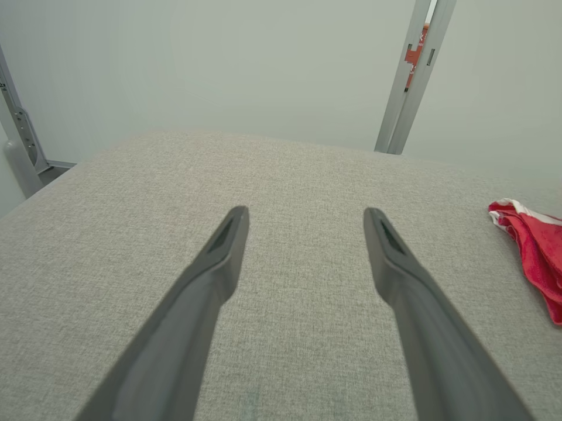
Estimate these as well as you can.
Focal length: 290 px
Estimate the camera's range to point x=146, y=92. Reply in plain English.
Along the camera's viewing axis, point x=146, y=92 is 723 millimeters out.
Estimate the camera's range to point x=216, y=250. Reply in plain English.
Along the camera's viewing axis, point x=216, y=250 is 85 millimeters out.
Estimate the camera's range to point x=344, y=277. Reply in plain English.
Along the camera's viewing axis, point x=344, y=277 is 228 millimeters out.
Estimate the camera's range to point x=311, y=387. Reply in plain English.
Along the camera's viewing axis, point x=311, y=387 is 170 millimeters out.
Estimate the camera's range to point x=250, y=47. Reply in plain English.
Along the camera's viewing axis, point x=250, y=47 is 634 millimeters out.
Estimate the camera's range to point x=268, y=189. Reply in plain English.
Along the camera's viewing axis, point x=268, y=189 is 318 millimeters out.
